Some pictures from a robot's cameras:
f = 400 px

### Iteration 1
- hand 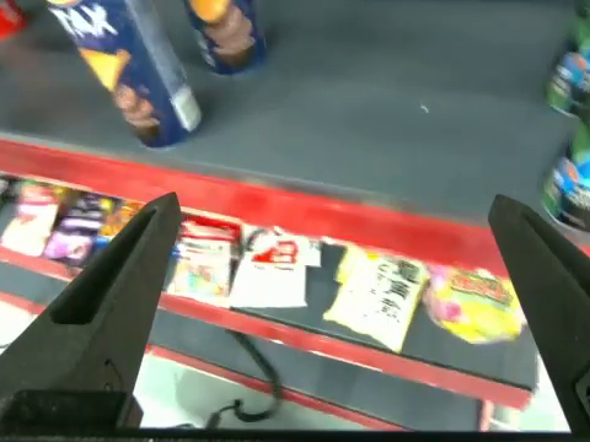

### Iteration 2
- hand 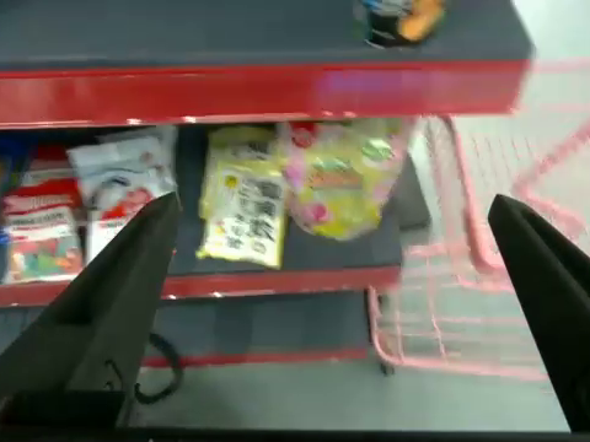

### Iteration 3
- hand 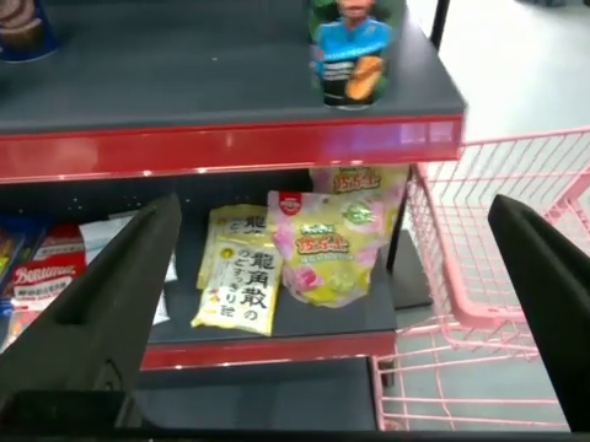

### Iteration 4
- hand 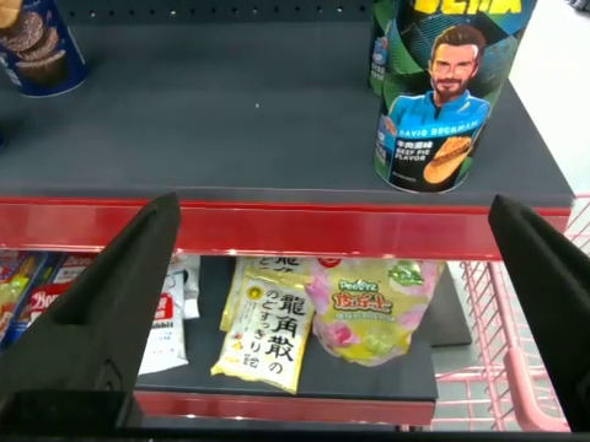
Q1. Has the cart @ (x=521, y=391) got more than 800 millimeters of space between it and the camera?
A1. no

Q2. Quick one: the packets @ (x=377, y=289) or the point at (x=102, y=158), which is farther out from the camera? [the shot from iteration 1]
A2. packets @ (x=377, y=289)

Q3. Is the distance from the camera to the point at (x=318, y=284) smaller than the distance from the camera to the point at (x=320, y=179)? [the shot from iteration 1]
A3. no

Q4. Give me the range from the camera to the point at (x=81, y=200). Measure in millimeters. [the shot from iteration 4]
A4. 290

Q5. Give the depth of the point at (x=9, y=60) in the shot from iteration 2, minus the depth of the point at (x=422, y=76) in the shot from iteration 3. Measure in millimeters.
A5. -80

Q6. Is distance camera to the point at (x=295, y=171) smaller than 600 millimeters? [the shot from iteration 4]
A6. yes

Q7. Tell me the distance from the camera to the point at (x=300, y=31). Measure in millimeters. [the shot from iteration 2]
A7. 303

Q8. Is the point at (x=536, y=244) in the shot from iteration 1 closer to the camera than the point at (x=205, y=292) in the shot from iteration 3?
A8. yes

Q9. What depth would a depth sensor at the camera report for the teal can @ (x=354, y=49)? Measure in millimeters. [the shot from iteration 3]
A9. 303

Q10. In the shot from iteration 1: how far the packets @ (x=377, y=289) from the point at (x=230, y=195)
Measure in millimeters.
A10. 401

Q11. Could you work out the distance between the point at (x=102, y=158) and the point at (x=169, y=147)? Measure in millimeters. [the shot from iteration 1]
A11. 71

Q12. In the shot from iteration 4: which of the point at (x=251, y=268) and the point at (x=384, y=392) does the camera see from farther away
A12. point at (x=251, y=268)

